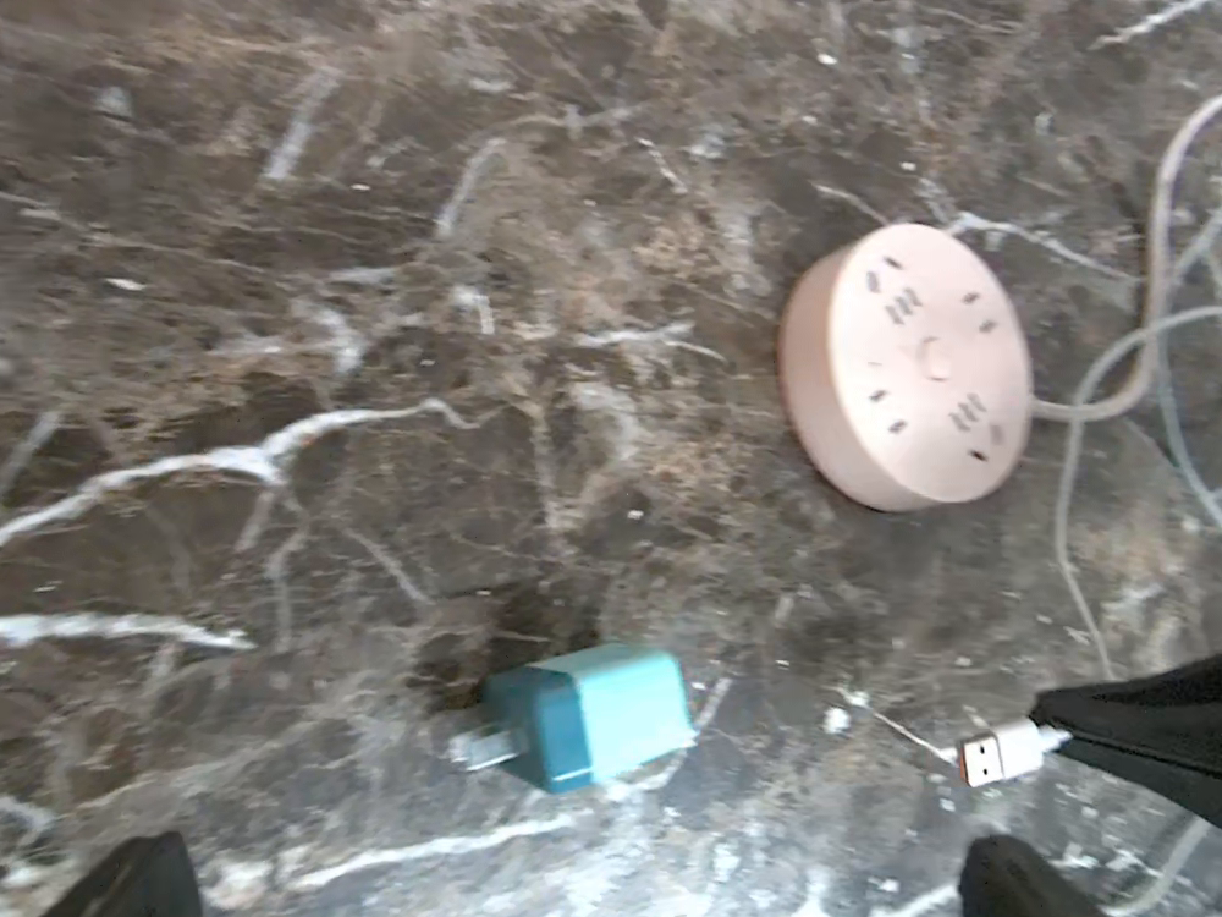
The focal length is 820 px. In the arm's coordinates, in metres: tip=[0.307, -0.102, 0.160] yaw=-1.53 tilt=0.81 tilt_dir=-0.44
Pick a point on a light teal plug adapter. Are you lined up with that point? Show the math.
Light teal plug adapter: pixel (583, 713)
Where the gripper would land if lowered vertically: (332, 728)
Offset right in the image ≈ 0.055 m
Offset up in the image ≈ 0.005 m
Image right, in the arm's axes = (cos(yaw), sin(yaw)) = (cos(-1.53), sin(-1.53)) = (0.041, -0.999)
Image up, in the arm's axes = (-sin(yaw), cos(yaw)) = (0.999, 0.041)
Move = offset right × image right + offset up × image up = 0.055 × (0.041, -0.999) + 0.005 × (0.999, 0.041) = (0.007, -0.055) m
Goal = tip + move = (0.307, -0.102) + (0.007, -0.055) = (0.314, -0.157) m
Distance to move = √(0.007² + (-0.055)²) = 0.055 m
Lined up (within 0.02 m)? 0.055 ≥ 0.02, so no
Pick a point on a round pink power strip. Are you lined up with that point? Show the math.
Round pink power strip: pixel (909, 388)
Where the gripper would land if lowered vertically: (332, 728)
Offset right in the image ≈ 0.193 m
Offset up in the image ≈ 0.103 m
Image right, in the arm's axes = (cos(yaw), sin(yaw)) = (cos(-1.53), sin(-1.53)) = (0.041, -0.999)
Image up, in the arm's axes = (-sin(yaw), cos(yaw)) = (0.999, 0.041)
Move = offset right × image right + offset up × image up = 0.193 × (0.041, -0.999) + 0.103 × (0.999, 0.041) = (0.111, -0.189) m
Goal = tip + move = (0.307, -0.102) + (0.111, -0.189) = (0.418, -0.291) m
Distance to move = √(0.111² + (-0.189)²) = 0.219 m
Lined up (within 0.02 m)? 0.219 ≥ 0.02, so no
